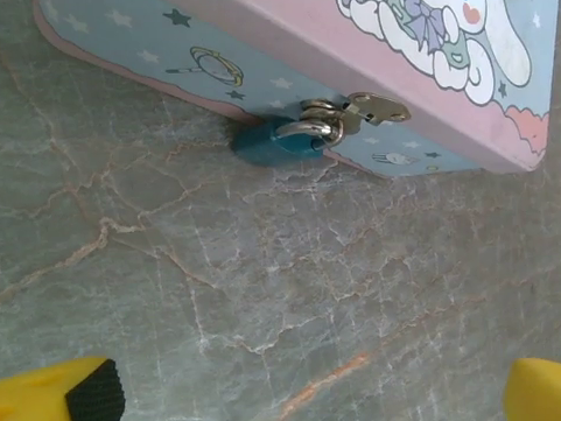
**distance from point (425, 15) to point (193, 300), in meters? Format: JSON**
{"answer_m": 0.120}

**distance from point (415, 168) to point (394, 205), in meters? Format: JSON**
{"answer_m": 0.039}

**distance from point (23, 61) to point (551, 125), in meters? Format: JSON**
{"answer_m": 0.362}

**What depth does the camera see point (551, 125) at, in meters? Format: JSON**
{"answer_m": 0.351}

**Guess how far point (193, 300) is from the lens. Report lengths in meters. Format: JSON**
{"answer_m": 0.166}

